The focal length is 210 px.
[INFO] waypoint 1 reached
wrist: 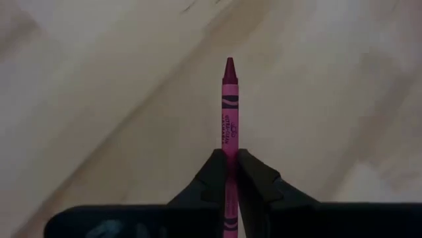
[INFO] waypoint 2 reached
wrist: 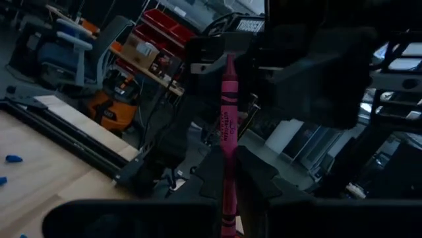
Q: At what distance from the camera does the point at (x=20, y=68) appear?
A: about 2.111m
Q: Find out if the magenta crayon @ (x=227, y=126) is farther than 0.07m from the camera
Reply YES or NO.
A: YES
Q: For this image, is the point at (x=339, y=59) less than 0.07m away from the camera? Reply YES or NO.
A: NO
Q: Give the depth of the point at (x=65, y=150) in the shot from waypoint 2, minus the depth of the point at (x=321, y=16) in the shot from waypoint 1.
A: 0.344m
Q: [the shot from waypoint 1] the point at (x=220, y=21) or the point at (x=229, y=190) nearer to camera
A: the point at (x=229, y=190)
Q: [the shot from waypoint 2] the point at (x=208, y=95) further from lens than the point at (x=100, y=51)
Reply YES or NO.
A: NO
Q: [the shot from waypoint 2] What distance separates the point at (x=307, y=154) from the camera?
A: about 4.083m
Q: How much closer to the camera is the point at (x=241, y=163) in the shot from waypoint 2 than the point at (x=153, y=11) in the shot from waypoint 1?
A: 0.043m
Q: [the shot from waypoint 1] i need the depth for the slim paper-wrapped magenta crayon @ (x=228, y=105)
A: about 0.100m
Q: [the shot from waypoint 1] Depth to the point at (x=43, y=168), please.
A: about 0.114m
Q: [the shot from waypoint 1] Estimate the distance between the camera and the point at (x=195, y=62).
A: about 0.131m
